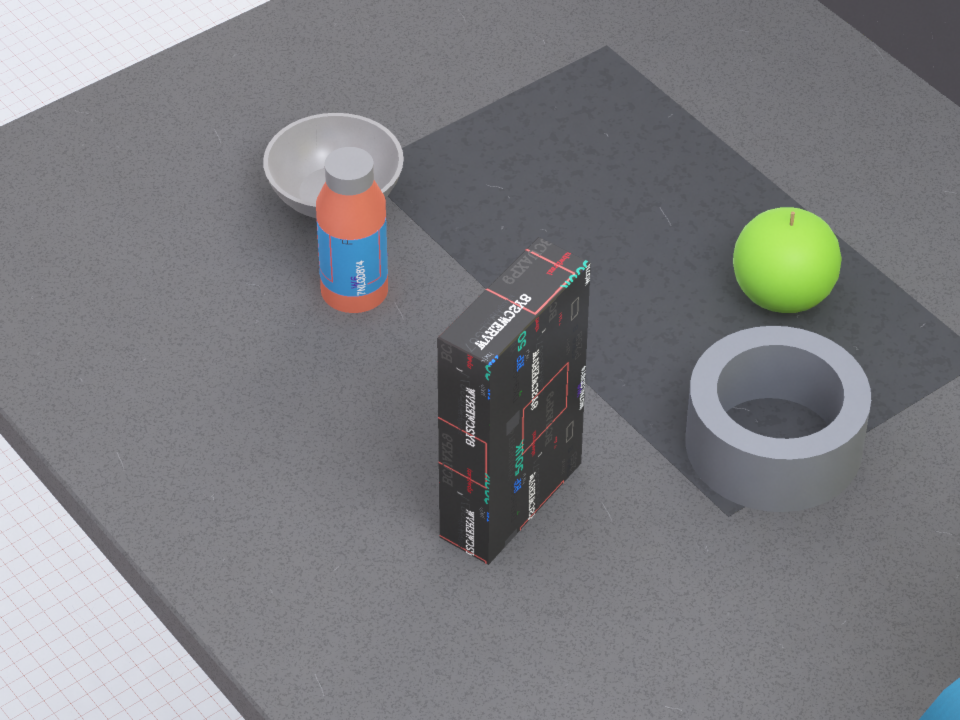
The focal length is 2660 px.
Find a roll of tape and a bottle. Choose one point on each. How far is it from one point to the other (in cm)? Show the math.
Roll of tape: at (770, 460), depth ≈ 155.6 cm
Bottle: at (352, 233), depth ≈ 165.0 cm
Gap in the image plane ≈ 28.4 cm
Depth gap = 165.0 − 155.6 = 9.4 cm
Total distance = √(gap in the image plane² + depth gap²) = √(28.4² + 9.4²) = 29.9 cm
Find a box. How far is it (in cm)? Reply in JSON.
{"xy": [512, 399], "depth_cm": 148.1}
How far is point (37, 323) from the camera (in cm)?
169.4
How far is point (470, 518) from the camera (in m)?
1.54
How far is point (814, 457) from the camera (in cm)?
155.7
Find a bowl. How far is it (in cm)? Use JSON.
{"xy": [310, 147], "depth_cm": 178.6}
